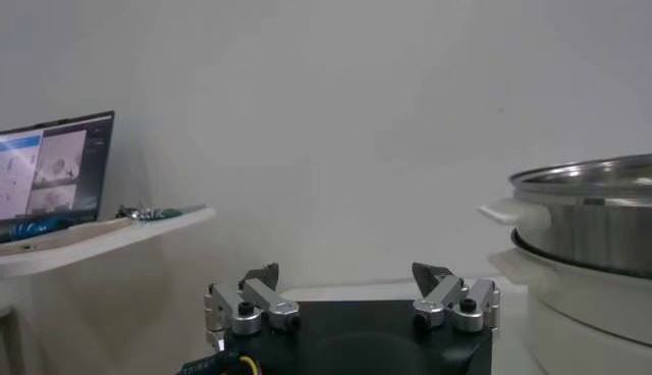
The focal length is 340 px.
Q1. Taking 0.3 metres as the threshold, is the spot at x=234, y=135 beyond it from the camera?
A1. yes

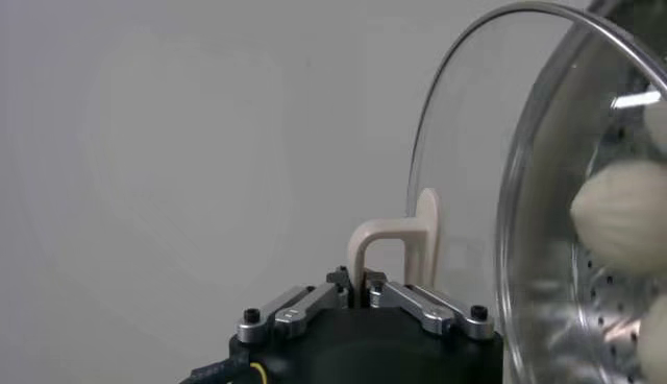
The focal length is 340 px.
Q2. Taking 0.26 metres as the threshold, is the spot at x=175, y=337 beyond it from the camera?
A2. yes

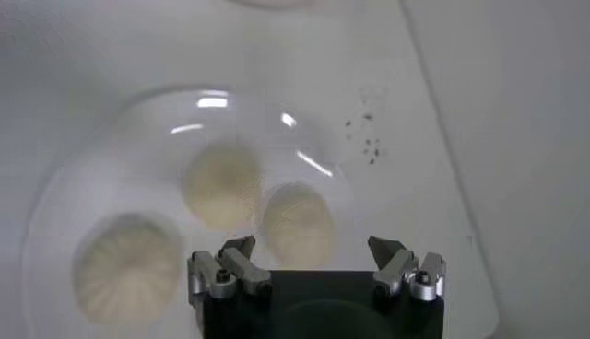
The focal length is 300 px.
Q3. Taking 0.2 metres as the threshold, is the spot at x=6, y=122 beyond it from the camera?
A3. yes

